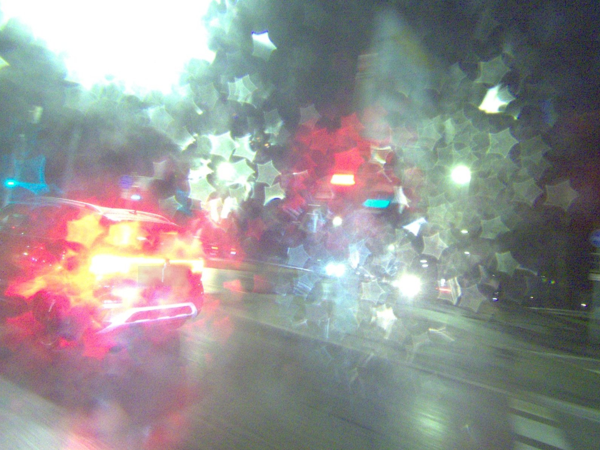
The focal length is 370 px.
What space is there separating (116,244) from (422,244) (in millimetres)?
5862

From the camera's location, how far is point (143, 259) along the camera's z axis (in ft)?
12.3

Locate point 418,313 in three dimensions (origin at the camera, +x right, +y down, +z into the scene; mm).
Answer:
(4027, 2888, 12303)

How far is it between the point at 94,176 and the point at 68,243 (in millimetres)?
13429

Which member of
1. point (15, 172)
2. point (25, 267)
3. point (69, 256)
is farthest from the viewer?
point (15, 172)

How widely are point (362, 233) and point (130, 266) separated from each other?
13.7ft

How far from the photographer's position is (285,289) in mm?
13067

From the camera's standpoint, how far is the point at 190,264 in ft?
14.0

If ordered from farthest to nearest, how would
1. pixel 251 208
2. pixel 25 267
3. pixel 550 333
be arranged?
pixel 251 208 > pixel 550 333 > pixel 25 267

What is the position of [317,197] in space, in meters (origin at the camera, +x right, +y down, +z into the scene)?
(0.55, -0.84, 11.49)

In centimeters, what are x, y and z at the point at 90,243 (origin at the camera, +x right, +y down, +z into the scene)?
(-215, 19, 388)

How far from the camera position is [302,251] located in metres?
77.4

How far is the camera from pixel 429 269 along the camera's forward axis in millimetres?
7603

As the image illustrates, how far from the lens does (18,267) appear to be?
425 cm

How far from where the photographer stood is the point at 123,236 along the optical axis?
378 centimetres

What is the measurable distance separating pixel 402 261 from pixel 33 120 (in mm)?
20708

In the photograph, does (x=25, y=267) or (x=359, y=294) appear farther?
(x=359, y=294)

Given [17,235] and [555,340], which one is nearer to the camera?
[17,235]

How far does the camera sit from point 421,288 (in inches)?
295

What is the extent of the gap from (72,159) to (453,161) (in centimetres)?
1271

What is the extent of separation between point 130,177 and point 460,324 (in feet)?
46.8

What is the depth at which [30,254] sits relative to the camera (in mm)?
4241

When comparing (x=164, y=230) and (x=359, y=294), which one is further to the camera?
(x=359, y=294)
